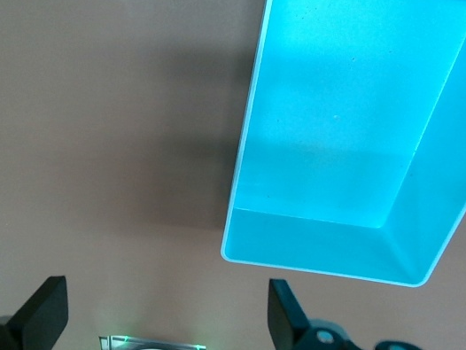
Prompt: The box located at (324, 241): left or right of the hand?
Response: Right, as far as I can tell.

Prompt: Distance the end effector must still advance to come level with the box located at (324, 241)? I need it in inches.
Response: Around 10.8 inches to go.

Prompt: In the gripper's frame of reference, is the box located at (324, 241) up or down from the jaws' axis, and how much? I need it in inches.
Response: It's 3.0 inches down.

